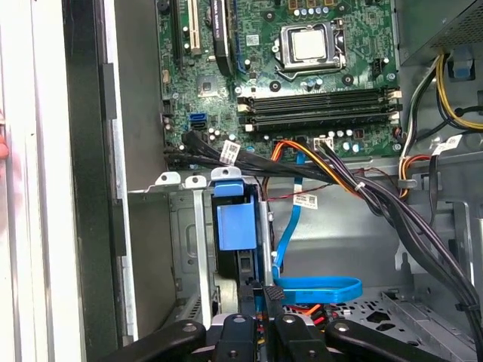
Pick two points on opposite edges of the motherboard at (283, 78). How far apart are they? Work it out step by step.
Actual span ≈ 24.7 cm
Opposite edges: (161, 78), (397, 78)
Span in pixels = 397 − 161 = 236 px
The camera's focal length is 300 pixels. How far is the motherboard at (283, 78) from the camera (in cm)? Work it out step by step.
Depth = focal length × actual span / span in pixels = 300 × 24.7 / 236 = 31.4 cm
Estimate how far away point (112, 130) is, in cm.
16.8
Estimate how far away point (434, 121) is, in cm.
31.2
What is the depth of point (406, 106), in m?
0.313
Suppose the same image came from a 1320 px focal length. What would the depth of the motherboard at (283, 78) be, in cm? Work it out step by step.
Depth = focal length × actual span / span in pixels = 1320 × 24.7 / 236 = 138.2 cm
